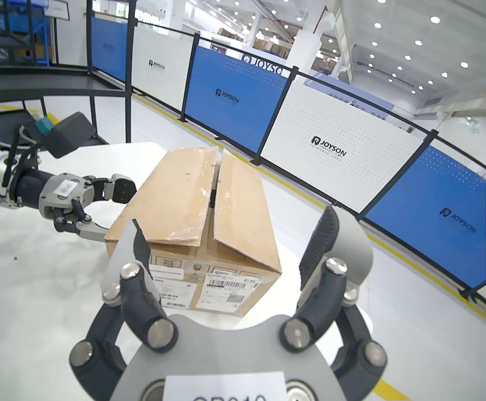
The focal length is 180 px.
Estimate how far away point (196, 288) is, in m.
0.288
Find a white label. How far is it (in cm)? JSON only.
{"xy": [225, 291], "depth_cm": 29.6}
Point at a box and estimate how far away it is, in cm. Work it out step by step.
Position in the image: (201, 213)
Opposite edges: (141, 185), (271, 285)
Size in pixels = √((271 − 141)² + (285 − 185)²) = 164 px
Physical size ≈ 26.7 cm
Depth = focal length × physical size / size in pixels = 180 × 26.7 / 164 = 29.3 cm
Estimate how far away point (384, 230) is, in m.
2.031
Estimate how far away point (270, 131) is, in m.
2.346
